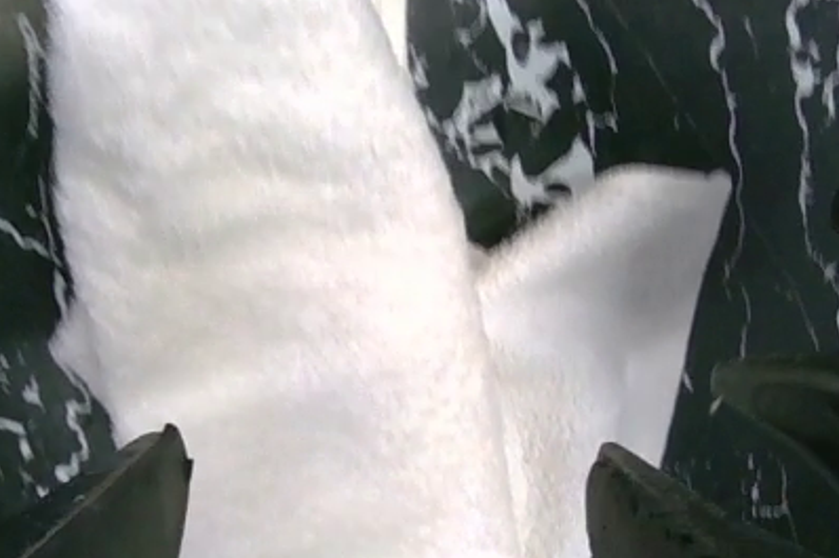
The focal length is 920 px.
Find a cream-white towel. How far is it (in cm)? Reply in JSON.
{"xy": [254, 251], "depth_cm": 19.8}
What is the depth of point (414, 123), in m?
0.197
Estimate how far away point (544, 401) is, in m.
0.277
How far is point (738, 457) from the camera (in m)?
0.326
